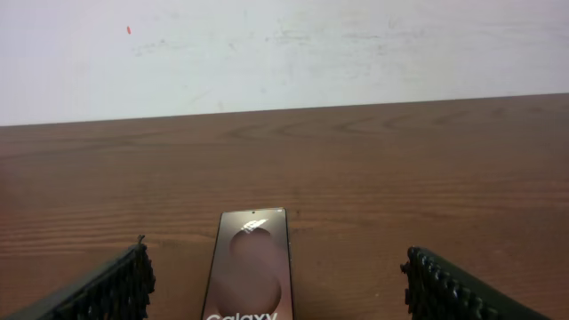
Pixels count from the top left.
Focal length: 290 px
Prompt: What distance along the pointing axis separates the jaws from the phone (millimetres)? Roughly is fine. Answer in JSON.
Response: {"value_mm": 117}

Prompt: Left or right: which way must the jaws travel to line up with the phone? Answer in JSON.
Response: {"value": "left"}

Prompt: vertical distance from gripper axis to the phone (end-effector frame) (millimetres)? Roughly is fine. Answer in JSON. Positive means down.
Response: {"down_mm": 147}

